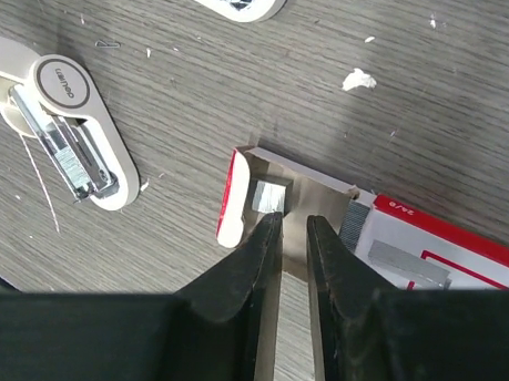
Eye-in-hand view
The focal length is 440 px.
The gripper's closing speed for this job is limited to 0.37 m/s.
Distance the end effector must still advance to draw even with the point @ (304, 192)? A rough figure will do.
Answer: 10 mm forward.
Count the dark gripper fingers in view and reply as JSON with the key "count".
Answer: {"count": 2}
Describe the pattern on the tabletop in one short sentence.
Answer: The tabletop has a grey wood-grain pattern with fine streaks.
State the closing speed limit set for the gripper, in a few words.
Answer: 0.37 m/s
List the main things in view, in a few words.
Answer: staplers, open box of staples, paper scraps, gripper fingers
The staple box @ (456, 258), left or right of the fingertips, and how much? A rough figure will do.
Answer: That's 48 mm to the right.
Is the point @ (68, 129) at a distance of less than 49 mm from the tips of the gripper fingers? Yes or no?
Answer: no
